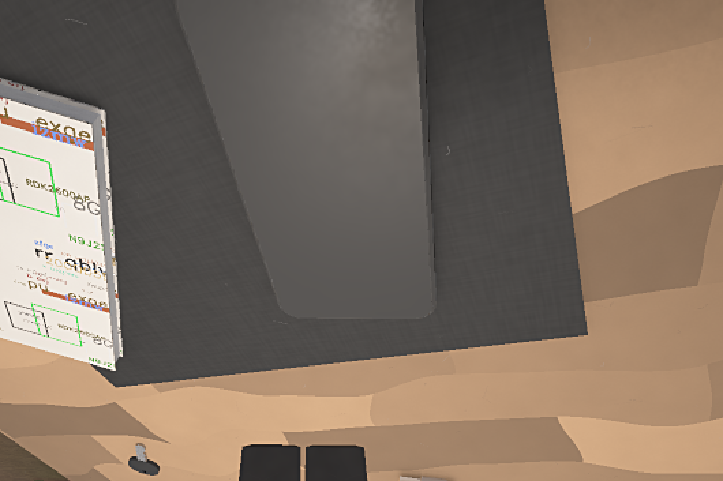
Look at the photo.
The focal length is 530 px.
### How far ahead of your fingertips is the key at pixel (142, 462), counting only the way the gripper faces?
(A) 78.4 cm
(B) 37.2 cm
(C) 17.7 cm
C

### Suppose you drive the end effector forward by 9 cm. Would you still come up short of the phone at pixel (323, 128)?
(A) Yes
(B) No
A

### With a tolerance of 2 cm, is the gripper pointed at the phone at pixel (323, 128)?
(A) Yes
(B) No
B

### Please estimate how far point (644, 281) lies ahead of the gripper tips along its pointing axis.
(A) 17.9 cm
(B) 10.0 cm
B

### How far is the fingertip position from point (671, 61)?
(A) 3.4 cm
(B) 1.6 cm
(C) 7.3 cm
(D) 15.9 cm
D

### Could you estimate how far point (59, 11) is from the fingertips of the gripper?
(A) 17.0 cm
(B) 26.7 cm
A

